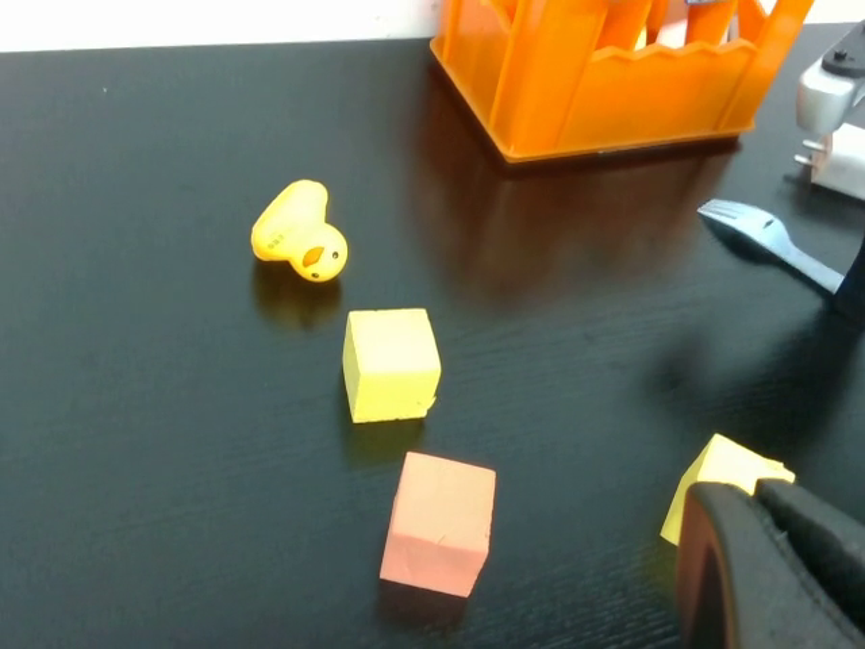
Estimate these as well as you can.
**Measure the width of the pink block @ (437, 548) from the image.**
Maybe 1.4 inches.

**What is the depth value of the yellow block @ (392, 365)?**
Around 13.6 inches.

